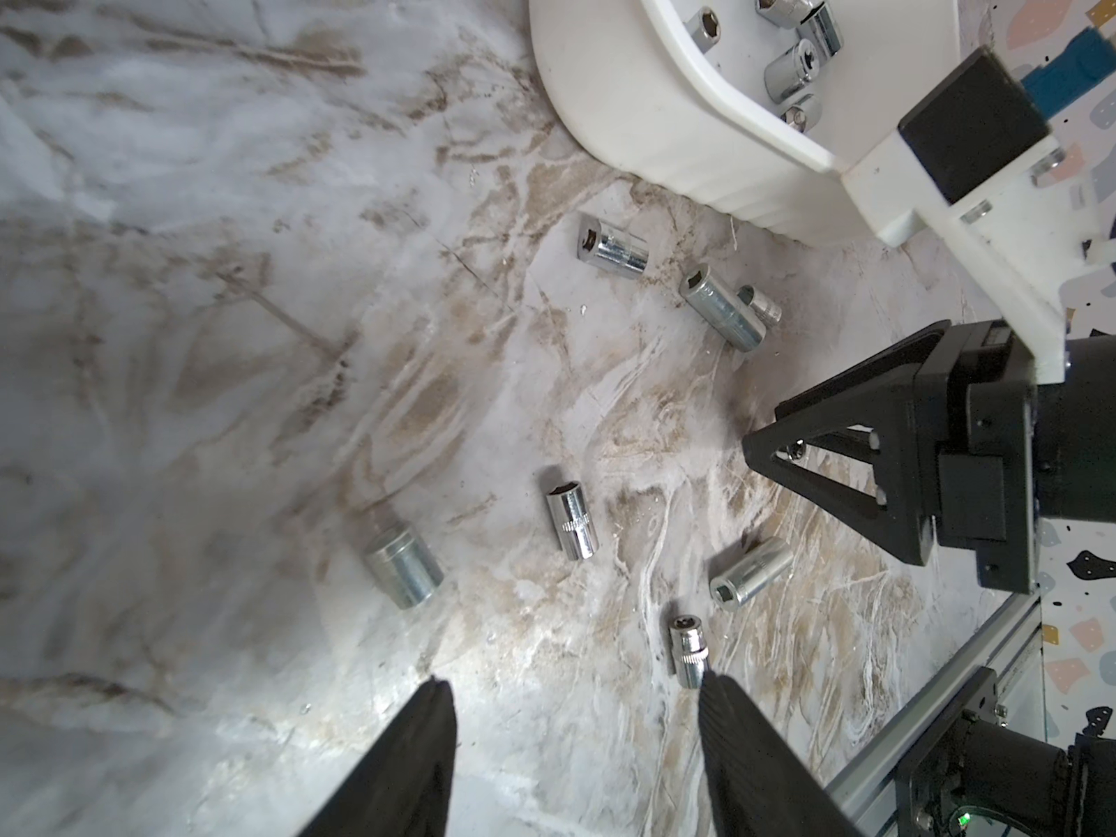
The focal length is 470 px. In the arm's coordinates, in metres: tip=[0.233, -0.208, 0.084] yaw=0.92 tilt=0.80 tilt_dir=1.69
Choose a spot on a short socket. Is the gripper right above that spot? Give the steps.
Short socket: at (566, 501)
Where the gripper would land: (446, 612)
Error right in the picture ≈ 0.038 m
Error up in the picture ≈ 0.033 m
Picture right, in the arm's axes = (cos(yaw), sin(yaw)) = (cos(0.92), sin(0.92)) = (0.606, 0.796)
Picture up, in the arm's axes = (-sin(yaw), cos(yaw)) = (-0.796, 0.606)
Move = error right · picture right + error up · picture up = 0.038 · (0.606, 0.796) + 0.033 · (-0.796, 0.606) = (-0.003, 0.050) m
Goal = tip + move = (0.233, -0.208) + (-0.003, 0.050) = (0.230, -0.158) m
Length of the move = √((-0.003)² + 0.050²) = 0.050 m
Lined up (within 0.02 m)? 0.050 ≥ 0.02, so no
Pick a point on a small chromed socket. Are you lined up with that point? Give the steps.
Small chromed socket: at (612, 251)
Where the gripper would land: (446, 612)
Error right in the picture ≈ 0.058 m
Error up in the picture ≈ 0.122 m
Picture right, in the arm's axes = (cos(yaw), sin(yaw)) = (cos(0.92), sin(0.92)) = (0.606, 0.796)
Picture up, in the arm's axes = (-sin(yaw), cos(yaw)) = (-0.796, 0.606)
Move = error right · picture right + error up · picture up = 0.058 · (0.606, 0.796) + 0.122 · (-0.796, 0.606) = (-0.062, 0.120) m
Goal = tip + move = (0.233, -0.208) + (-0.062, 0.120) = (0.171, -0.088) m
Length of the move = √((-0.062)² + 0.120²) = 0.135 m
Lined up (within 0.02 m)? 0.135 ≥ 0.02, so no
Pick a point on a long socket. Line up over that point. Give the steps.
Long socket: at (706, 291)
Where the gripper would land: (446, 612)
Error right in the picture ≈ 0.111 m
Error up in the picture ≈ 0.117 m
Picture right, in the arm's axes = (cos(yaw), sin(yaw)) = (cos(0.92), sin(0.92)) = (0.606, 0.796)
Picture up, in the arm's axes = (-sin(yaw), cos(yaw)) = (-0.796, 0.606)
Move = error right · picture right + error up · picture up = 0.111 · (0.606, 0.796) + 0.117 · (-0.796, 0.606) = (-0.026, 0.159) m
Goal = tip + move = (0.233, -0.208) + (-0.026, 0.159) = (0.207, -0.049) m
Length of the move = √((-0.026)² + 0.159²) = 0.161 m
Lined up before moving (within 0.02 m)? 0.161 ≥ 0.02, so no
